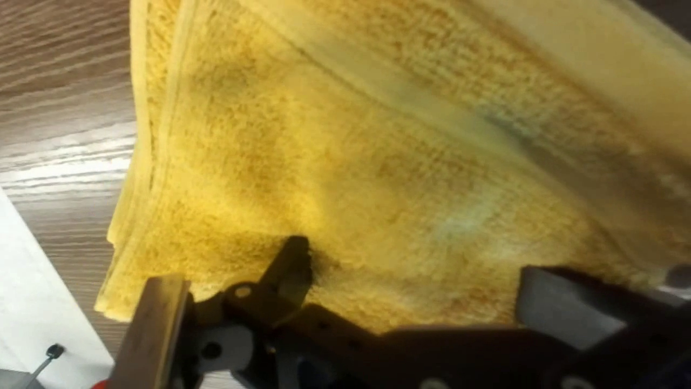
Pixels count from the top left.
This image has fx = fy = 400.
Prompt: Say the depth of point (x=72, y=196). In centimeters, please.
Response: 18.7 centimeters

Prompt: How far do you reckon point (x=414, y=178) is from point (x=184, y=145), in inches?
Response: 3.1 inches

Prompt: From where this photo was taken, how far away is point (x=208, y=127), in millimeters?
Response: 133 millimeters

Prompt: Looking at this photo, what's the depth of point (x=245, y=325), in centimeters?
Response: 11.0 centimeters

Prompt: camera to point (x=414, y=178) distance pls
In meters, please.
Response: 0.128 meters

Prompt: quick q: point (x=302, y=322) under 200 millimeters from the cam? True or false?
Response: true

